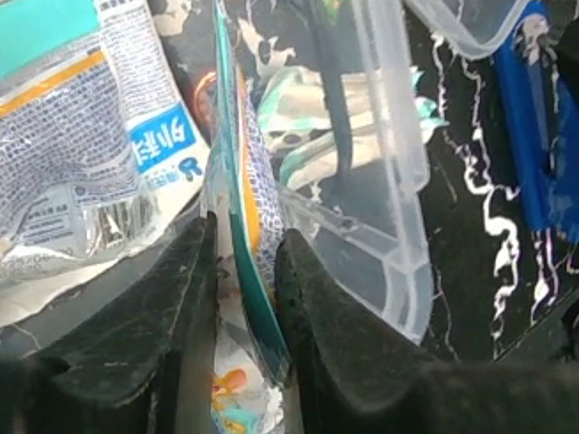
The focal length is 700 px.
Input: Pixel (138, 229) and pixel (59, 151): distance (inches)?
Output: ~1.7 in
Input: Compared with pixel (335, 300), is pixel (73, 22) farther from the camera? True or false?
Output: True
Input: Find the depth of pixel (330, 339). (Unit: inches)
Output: ~3.4 in
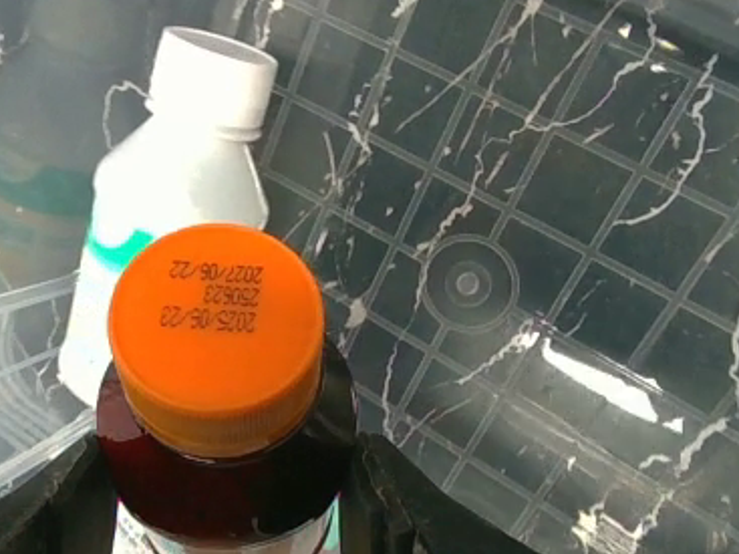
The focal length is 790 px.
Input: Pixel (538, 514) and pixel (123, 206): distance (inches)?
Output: ~5.4 in
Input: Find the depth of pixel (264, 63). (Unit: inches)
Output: ~7.6 in
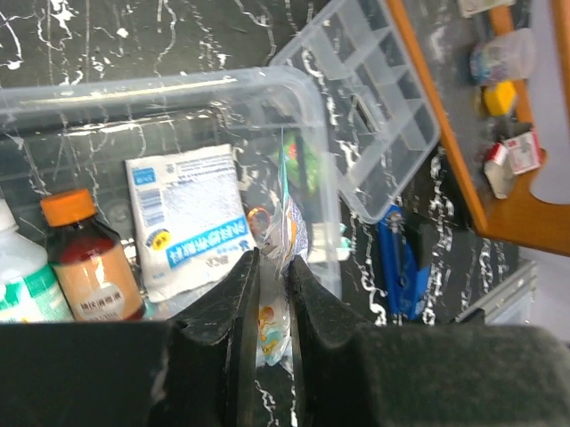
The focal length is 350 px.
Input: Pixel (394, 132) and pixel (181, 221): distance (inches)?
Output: ~10.0 in
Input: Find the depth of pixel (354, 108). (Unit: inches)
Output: ~14.5 in
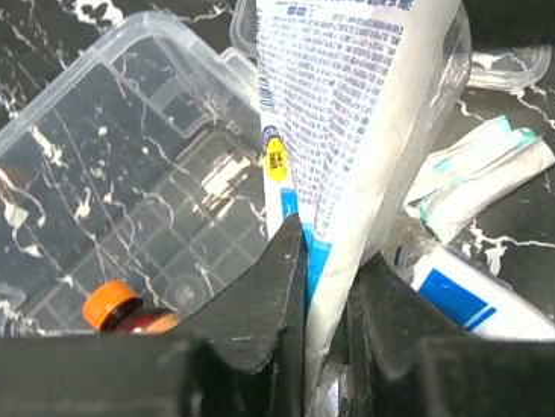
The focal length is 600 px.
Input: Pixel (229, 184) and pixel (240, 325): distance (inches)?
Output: ~12.1 in
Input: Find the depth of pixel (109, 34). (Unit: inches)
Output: ~11.5 in
